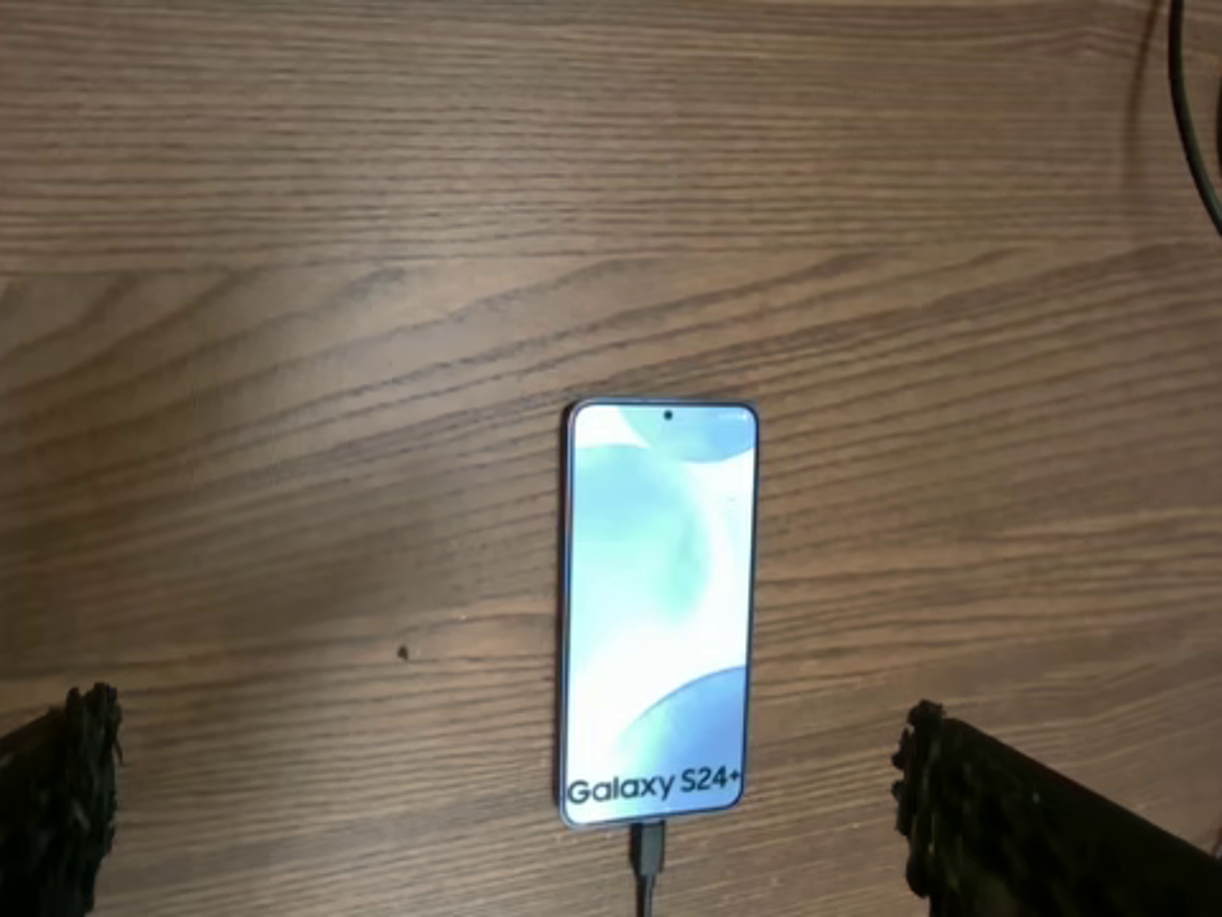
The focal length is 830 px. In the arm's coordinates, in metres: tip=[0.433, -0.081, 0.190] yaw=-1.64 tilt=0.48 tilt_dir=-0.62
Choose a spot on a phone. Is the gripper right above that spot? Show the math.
Phone: pixel (658, 561)
Going straight down, the gripper lands at: (361, 529)
Gap right in the image ≈ 0.106 m
Gap up in the image ≈ -0.013 m
Image right, in the arm's axes = (cos(yaw), sin(yaw)) = (cos(-1.64), sin(-1.64)) = (-0.069, -0.998)
Image up, in the arm's axes = (-sin(yaw), cos(yaw)) = (0.998, -0.069)
Move = gap right × image right + gap up × image up = 0.106 × (-0.069, -0.998) + (-0.013) × (0.998, -0.069) = (-0.020, -0.105) m
Goal = tip + move = (0.433, -0.081) + (-0.020, -0.105) = (0.413, -0.186) m
Length of the move = √((-0.020)² + (-0.105)²) = 0.107 m
Lined up (within 0.02 m)? 0.107 ≥ 0.02, so no
